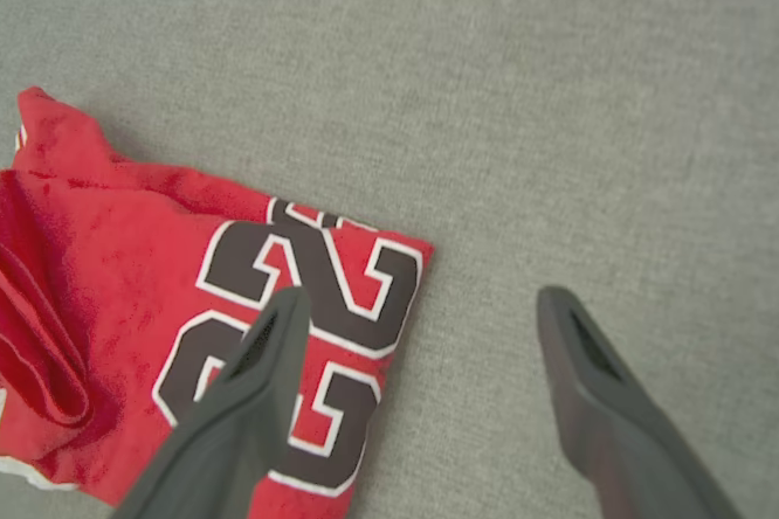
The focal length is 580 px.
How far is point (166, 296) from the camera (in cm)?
21.0
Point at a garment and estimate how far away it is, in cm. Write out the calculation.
Location: (118, 261)
Opposite edges: (96, 496), (221, 178)
Size in the image = √((221 − 96)² + (496 − 178)²) = 342 px
Actual size ≈ 13.4 cm
Depth = focal length × actual size / size in the image = 580 × 13.4 / 342 = 22.7 cm
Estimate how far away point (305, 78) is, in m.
0.25
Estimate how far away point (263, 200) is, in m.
0.24
